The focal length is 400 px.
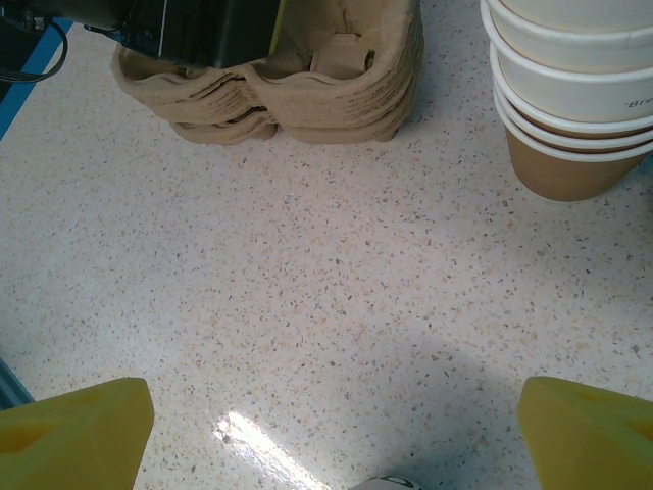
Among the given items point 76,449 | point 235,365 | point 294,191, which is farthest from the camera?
point 294,191

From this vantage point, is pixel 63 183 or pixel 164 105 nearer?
pixel 164 105

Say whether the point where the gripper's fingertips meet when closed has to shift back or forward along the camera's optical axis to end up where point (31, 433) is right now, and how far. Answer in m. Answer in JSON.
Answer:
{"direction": "back", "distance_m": 0.023}

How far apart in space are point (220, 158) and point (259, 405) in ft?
0.73

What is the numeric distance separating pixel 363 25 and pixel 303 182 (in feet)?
0.41

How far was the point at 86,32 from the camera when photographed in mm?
526

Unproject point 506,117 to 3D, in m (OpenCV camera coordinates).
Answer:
(0.085, -0.062, 0.189)

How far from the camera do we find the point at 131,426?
0.278 ft

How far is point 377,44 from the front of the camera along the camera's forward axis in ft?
0.90

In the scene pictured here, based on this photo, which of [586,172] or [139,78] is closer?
[586,172]

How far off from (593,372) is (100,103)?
54.6 centimetres

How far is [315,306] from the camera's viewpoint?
300mm

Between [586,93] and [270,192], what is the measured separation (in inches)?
9.82

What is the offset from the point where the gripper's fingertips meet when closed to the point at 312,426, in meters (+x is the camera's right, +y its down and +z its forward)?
(-0.012, 0.088, 0.183)

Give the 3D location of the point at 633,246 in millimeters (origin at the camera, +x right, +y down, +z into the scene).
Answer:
(181, -2, 235)

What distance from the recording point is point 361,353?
27.8 cm

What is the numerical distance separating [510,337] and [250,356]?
186 millimetres

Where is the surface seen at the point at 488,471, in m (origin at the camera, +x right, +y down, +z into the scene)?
(0.094, 0.130, 0.232)

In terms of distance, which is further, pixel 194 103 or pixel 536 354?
pixel 194 103

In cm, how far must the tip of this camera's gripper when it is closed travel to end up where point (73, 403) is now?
5.3

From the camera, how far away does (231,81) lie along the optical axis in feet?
0.88

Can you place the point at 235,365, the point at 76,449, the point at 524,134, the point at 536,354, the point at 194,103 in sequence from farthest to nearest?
the point at 235,365 > the point at 194,103 > the point at 536,354 > the point at 524,134 > the point at 76,449

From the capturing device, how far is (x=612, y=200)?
24.5 cm

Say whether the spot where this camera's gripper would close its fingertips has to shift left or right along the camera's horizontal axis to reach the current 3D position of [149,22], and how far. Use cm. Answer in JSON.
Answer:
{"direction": "left", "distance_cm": 8.5}

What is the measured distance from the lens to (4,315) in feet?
1.42

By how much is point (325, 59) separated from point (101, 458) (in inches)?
10.86

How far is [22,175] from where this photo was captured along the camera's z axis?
0.49 metres
